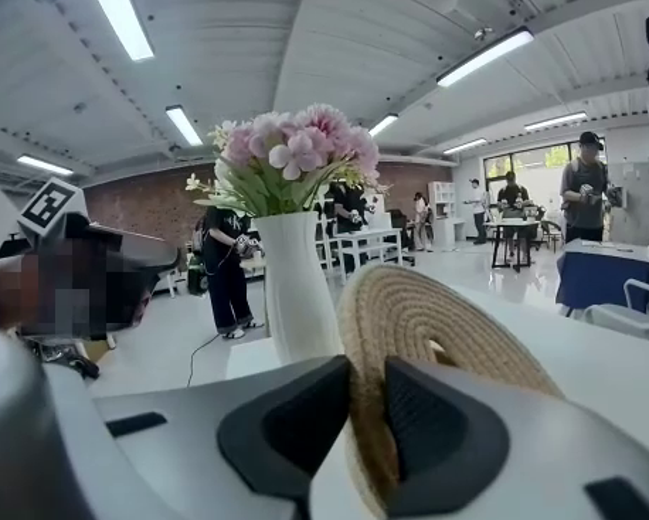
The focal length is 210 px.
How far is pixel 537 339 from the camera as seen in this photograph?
9.69 inches

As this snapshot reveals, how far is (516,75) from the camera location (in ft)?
5.120

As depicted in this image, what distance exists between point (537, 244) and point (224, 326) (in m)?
5.774

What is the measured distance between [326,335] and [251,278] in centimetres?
426.2

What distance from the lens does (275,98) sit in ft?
7.939

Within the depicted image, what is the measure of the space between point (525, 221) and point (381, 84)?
2.924 metres

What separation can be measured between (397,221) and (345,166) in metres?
3.905

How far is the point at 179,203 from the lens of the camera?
13.766 ft

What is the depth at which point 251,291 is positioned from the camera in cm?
364.8

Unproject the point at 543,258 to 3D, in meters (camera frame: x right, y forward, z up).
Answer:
(3.787, 2.539, -0.008)

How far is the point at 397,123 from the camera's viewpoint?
11.942ft

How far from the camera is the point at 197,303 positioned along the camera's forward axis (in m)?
3.335

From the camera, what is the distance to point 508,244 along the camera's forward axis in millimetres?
2853

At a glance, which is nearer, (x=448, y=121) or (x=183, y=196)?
(x=448, y=121)

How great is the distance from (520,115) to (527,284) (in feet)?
9.824

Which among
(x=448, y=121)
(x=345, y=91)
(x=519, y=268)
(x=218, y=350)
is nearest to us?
(x=218, y=350)

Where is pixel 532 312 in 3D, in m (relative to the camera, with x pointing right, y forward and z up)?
(0.443, 0.324, -0.122)

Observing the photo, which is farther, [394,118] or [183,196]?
[183,196]

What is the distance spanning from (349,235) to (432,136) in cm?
354.8

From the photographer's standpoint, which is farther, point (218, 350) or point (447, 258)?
point (447, 258)

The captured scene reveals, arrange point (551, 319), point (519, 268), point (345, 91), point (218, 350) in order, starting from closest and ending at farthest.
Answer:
point (551, 319) → point (218, 350) → point (519, 268) → point (345, 91)

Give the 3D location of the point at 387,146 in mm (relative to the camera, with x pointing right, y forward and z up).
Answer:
(1389, 4424, 2654)

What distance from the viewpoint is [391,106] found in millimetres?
3023
